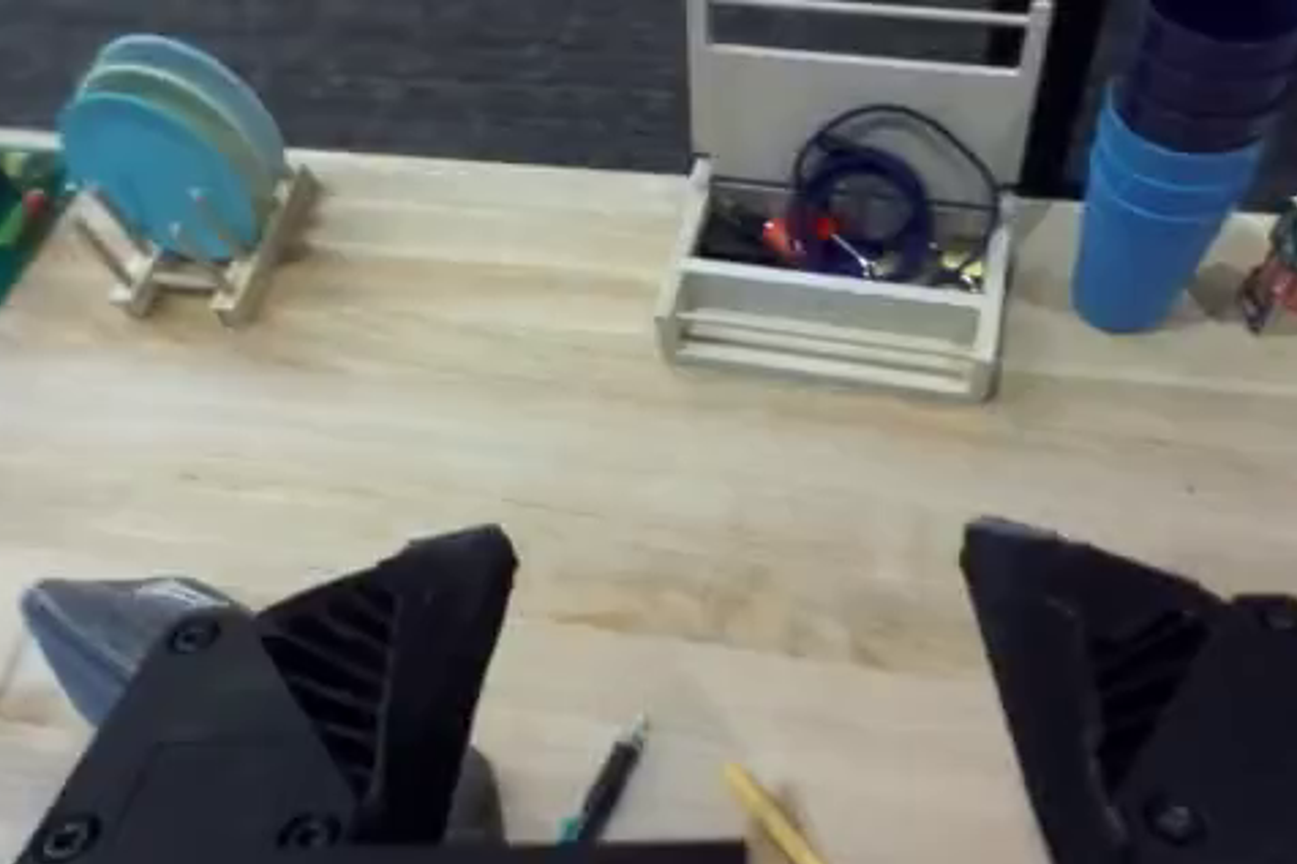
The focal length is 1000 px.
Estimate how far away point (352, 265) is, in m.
0.634
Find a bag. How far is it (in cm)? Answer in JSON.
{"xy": [121, 628], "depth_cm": 41.6}
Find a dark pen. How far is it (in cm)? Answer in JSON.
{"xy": [606, 786], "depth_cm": 45.1}
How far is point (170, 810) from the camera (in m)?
0.113
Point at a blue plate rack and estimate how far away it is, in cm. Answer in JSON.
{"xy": [173, 151], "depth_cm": 56.7}
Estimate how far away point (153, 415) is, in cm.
58.8
